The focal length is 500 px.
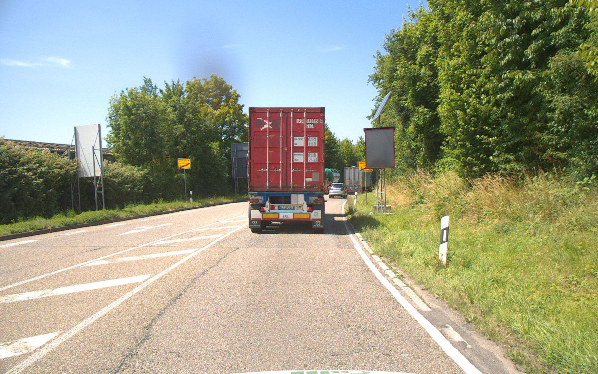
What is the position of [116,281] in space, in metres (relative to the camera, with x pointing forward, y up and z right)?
(7.81, -1.44, -2.92)

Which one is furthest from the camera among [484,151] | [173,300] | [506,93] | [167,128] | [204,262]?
[167,128]

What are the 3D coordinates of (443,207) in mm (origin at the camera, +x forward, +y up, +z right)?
(16704, -747, 4625)

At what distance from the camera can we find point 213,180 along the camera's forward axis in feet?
156

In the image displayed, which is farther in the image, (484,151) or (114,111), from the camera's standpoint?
(114,111)

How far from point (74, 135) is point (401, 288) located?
20.7m

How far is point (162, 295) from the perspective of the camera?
681cm

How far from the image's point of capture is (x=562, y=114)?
467 inches

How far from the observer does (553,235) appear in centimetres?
911

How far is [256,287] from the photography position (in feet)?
24.5

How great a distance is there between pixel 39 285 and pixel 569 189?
10664mm

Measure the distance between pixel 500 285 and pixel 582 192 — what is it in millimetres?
4657

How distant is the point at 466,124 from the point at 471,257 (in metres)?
7.32

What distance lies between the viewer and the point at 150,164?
121 ft

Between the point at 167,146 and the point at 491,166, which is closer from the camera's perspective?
the point at 491,166

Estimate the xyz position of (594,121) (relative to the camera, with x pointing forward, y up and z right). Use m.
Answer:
(10.46, 1.24, 6.05)

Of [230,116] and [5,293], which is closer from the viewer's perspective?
[5,293]

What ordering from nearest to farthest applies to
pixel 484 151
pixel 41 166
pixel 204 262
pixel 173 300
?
pixel 173 300 → pixel 204 262 → pixel 484 151 → pixel 41 166

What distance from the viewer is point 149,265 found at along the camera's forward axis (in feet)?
31.2

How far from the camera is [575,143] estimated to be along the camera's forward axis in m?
11.6

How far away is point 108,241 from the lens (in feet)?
44.9

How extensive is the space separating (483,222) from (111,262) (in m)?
8.91

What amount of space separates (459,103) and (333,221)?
26.2 ft
